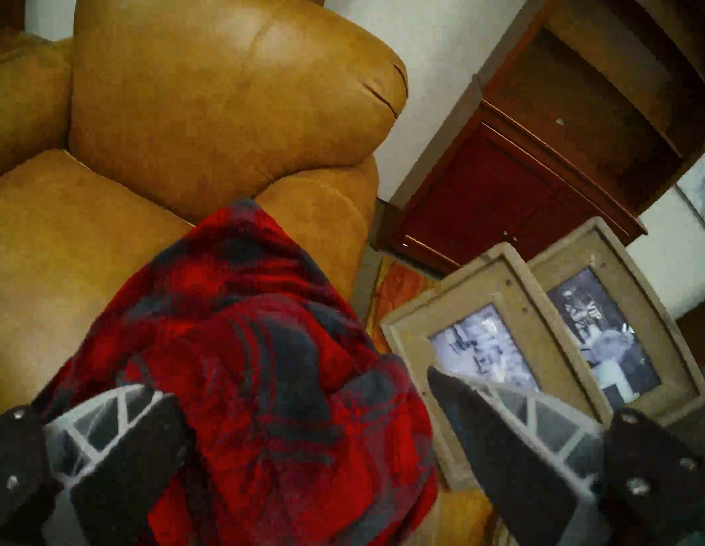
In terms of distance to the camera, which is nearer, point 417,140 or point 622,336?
point 622,336

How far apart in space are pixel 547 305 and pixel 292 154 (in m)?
0.529

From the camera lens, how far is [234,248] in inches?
18.60

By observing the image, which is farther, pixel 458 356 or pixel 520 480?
pixel 458 356

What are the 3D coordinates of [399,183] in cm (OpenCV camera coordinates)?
(26.6, -50.7, 184.0)

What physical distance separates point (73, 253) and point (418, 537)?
71.7 centimetres

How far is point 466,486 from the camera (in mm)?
441

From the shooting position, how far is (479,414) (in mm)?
85

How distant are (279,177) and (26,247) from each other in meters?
0.500

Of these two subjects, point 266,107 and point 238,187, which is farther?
point 238,187

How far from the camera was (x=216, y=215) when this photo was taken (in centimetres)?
49.6

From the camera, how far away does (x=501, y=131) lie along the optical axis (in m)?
1.146

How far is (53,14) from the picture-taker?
136.6cm

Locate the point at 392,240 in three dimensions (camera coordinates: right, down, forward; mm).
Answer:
(197, -164, 1598)

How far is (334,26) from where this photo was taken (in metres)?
0.596

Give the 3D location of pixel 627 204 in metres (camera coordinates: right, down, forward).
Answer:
(1.173, -0.295, 1.267)

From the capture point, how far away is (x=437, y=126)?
5.174ft

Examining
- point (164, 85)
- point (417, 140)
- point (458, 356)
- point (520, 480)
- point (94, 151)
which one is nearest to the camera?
point (520, 480)

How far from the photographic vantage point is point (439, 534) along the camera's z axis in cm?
41.6

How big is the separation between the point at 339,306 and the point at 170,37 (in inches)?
24.00

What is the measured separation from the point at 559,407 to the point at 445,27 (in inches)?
64.94

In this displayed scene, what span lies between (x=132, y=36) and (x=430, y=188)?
114.1 centimetres

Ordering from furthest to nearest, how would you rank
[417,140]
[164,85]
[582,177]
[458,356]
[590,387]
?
[417,140]
[582,177]
[164,85]
[458,356]
[590,387]
